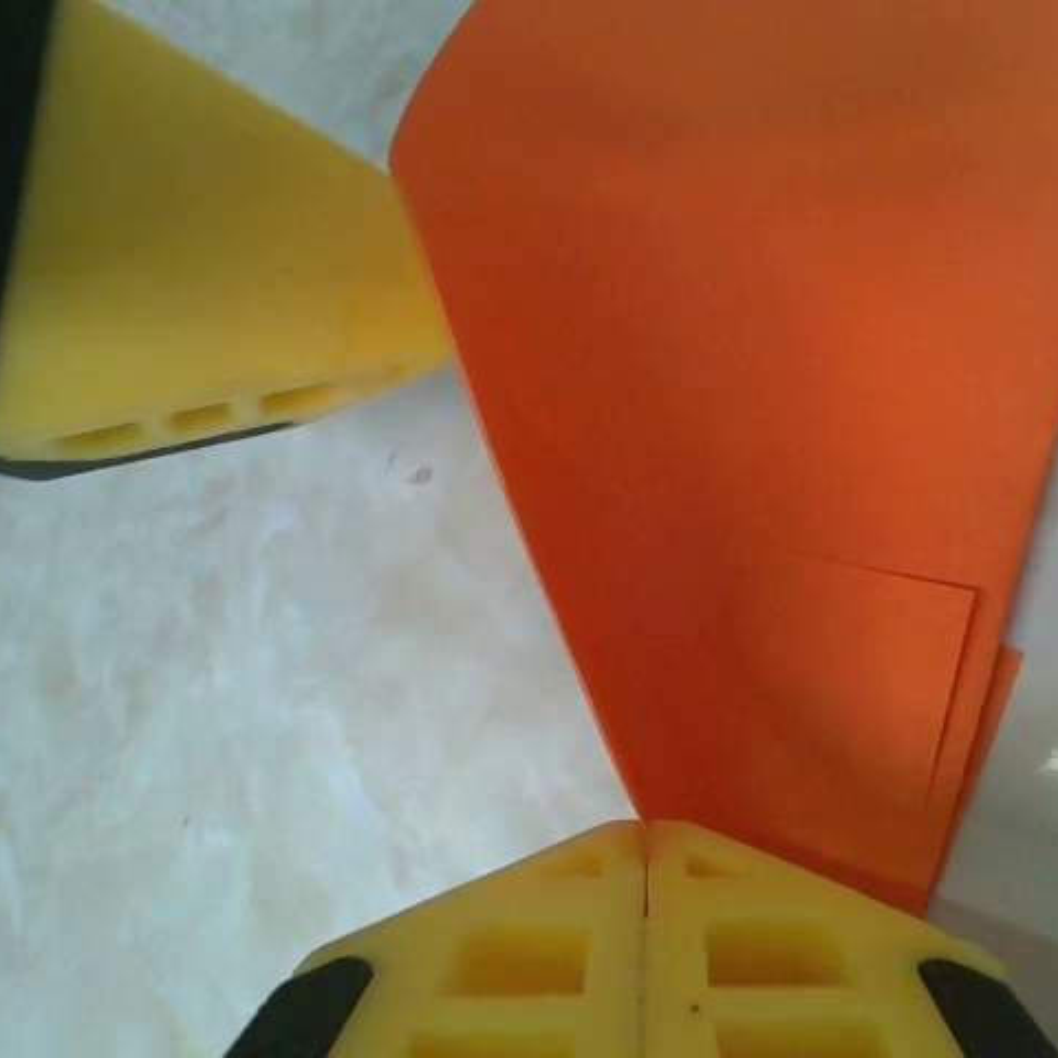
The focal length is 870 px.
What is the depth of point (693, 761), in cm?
10.8
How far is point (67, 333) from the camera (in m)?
0.09
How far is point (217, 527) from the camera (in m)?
0.19
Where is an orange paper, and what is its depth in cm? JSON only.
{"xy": [765, 254], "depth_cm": 11.8}
